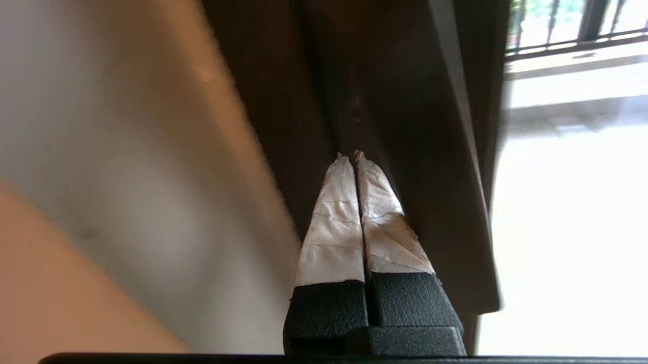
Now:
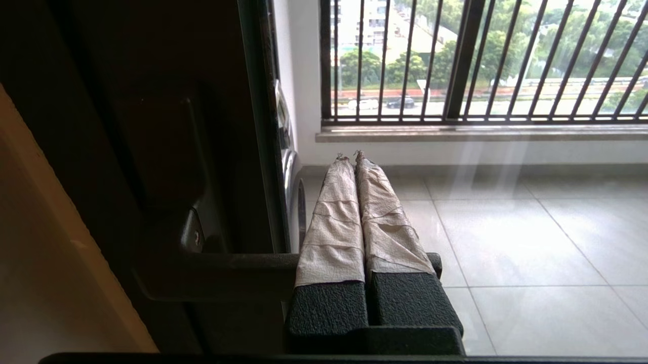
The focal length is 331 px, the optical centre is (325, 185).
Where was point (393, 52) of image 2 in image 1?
out of view
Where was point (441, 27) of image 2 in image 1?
out of view
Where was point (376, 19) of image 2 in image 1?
out of view
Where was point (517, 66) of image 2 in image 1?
out of view
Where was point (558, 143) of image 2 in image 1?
out of view
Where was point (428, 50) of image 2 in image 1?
out of view
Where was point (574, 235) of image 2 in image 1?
out of view
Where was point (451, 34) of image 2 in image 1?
out of view
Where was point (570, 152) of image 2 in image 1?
out of view
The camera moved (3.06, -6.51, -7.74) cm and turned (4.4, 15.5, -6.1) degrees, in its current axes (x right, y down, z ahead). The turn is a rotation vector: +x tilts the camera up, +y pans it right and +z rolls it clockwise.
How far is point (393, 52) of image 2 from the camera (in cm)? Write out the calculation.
Same point in image 1: out of view, so can't triangulate
Estimated depth: about 162.0 cm
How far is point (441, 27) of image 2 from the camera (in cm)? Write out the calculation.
Same point in image 1: out of view, so can't triangulate
Estimated depth: about 155.9 cm
